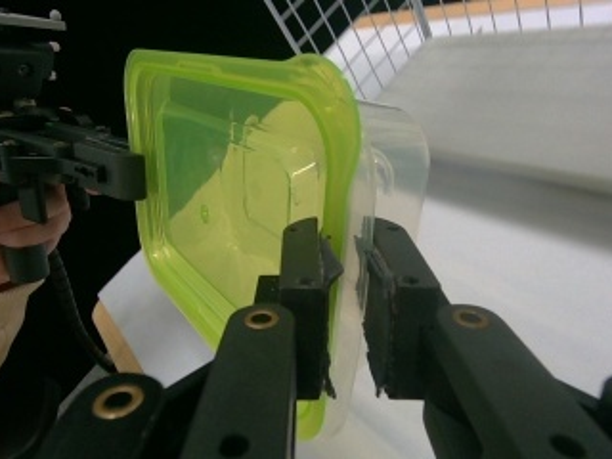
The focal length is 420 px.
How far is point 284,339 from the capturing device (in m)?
0.064

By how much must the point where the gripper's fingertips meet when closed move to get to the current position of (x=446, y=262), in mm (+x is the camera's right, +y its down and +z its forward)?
(89, 17, 177)

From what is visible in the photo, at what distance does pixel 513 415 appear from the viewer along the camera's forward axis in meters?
0.049

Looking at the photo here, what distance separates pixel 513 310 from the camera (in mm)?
247

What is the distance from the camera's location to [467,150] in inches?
13.08

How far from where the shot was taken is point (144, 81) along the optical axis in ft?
0.659

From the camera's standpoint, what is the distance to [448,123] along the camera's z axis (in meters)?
0.360

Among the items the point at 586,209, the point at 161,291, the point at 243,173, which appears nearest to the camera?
the point at 243,173

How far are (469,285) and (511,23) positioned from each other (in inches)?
11.47

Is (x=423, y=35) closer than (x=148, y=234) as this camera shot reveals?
No

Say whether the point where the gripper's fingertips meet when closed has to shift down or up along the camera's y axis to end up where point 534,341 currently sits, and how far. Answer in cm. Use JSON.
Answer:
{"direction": "down", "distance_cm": 5.6}

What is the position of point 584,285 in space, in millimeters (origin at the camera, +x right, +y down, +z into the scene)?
(158, 32, 235)

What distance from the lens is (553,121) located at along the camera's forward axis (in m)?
0.302

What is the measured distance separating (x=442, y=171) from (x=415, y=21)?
23.5 cm

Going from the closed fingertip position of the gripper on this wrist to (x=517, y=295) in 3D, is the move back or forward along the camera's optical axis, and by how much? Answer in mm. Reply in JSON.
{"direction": "forward", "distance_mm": 139}

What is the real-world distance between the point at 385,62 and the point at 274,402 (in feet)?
1.603

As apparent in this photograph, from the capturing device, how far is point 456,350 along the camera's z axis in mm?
62

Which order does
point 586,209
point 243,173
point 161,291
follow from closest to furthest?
point 243,173 < point 586,209 < point 161,291

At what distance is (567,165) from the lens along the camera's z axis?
276 mm

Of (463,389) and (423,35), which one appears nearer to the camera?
(463,389)

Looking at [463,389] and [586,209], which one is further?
[586,209]

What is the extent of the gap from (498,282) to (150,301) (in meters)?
0.340

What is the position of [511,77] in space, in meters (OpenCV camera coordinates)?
(0.174, -0.129, 0.351)

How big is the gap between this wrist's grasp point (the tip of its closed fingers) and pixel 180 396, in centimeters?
6.2

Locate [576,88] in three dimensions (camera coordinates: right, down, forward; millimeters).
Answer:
(202, -105, 308)

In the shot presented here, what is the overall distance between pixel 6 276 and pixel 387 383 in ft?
1.000

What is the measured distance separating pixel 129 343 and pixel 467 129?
375mm
